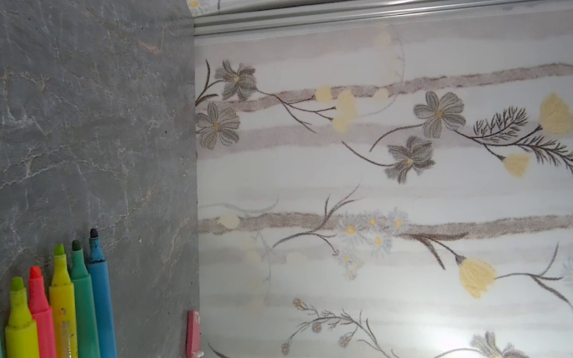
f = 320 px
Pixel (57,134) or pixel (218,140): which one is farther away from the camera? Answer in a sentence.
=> Comparing pixel (57,134) with pixel (218,140), the object at greater depth is pixel (218,140).
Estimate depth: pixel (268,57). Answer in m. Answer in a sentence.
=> Along the camera's viewing axis, pixel (268,57) is 0.739 m out.
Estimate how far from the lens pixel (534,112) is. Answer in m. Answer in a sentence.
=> Pixel (534,112) sits 0.756 m from the camera.
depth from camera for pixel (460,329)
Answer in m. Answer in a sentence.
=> In camera coordinates, pixel (460,329) has a depth of 0.724 m.
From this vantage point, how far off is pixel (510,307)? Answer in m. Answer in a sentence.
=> Pixel (510,307) lies at roughly 0.731 m from the camera.
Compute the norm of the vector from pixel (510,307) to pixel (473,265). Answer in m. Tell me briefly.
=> Straight-line distance, pixel (510,307) to pixel (473,265): 0.106 m.
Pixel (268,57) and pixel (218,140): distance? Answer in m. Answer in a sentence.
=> The vector from pixel (268,57) to pixel (218,140) has a length of 0.207 m.
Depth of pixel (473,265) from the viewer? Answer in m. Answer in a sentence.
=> Pixel (473,265) is at a depth of 0.732 m.
